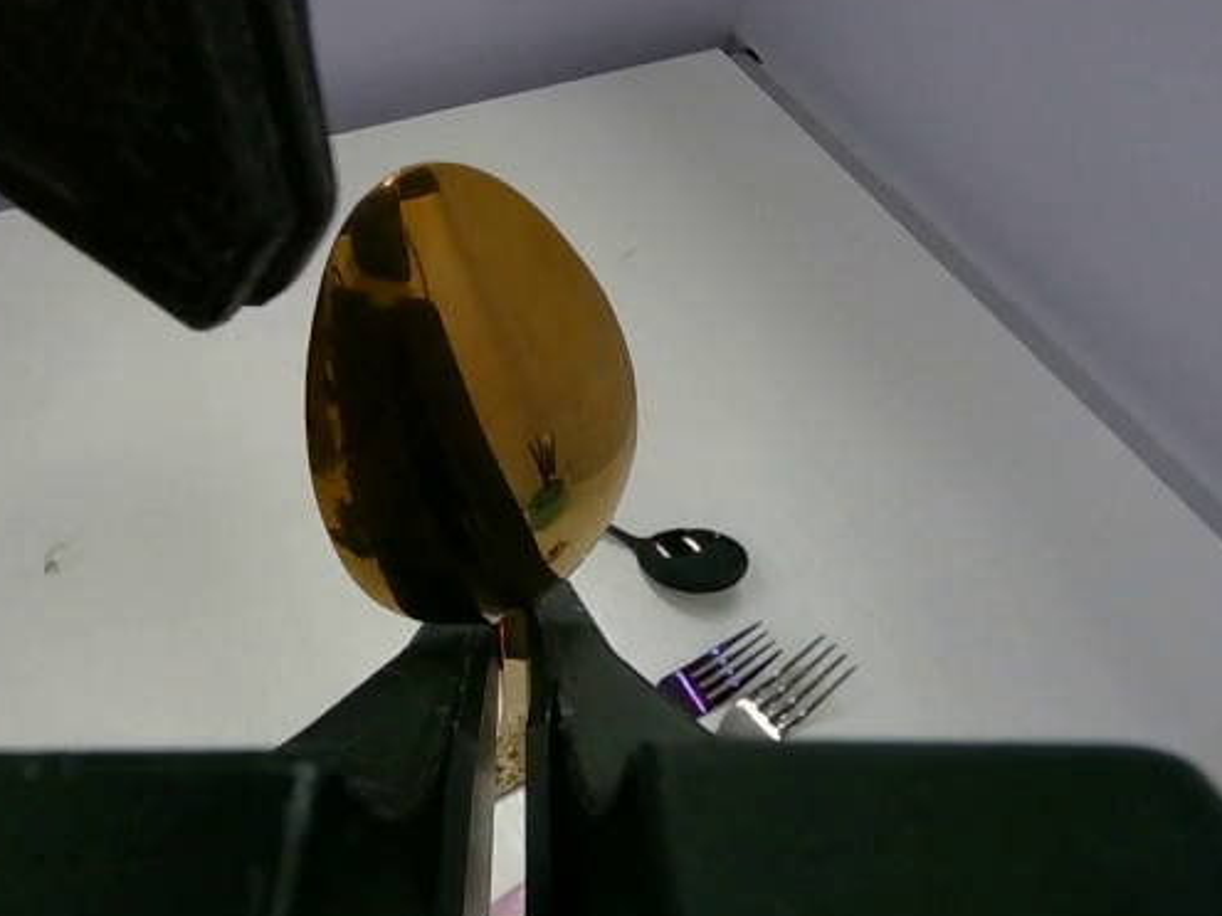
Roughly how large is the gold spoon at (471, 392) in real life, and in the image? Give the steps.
True size: about 4.5 cm
Edge pixels: (471, 169), (471, 620)
Size in the image = 620 - 169 = 451 px
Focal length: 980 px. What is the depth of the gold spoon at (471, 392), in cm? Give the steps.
Depth = focal length * true size / size in the image = 980 * 4.5 / 451 = 9.8 cm
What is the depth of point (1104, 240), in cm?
56.2
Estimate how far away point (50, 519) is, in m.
0.482
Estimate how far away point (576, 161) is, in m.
0.678
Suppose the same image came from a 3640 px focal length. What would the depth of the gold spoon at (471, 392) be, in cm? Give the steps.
Depth = focal length * true size / size in the image = 3640 * 4.5 / 451 = 36.3 cm
